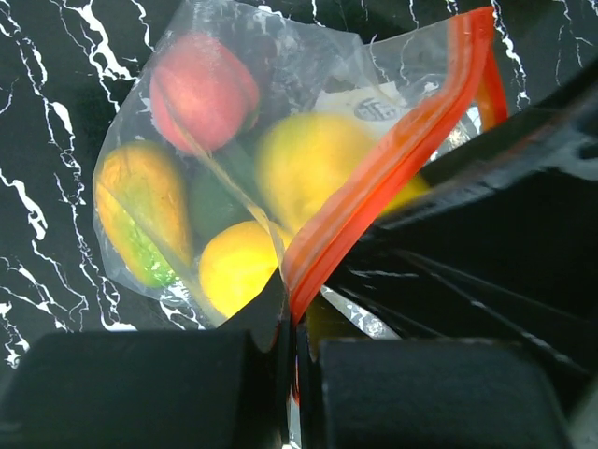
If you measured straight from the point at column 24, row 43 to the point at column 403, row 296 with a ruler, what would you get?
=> 34.8 cm
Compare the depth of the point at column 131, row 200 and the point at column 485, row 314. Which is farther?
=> the point at column 131, row 200
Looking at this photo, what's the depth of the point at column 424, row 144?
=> 10.2 cm
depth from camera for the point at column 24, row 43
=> 28.4 cm
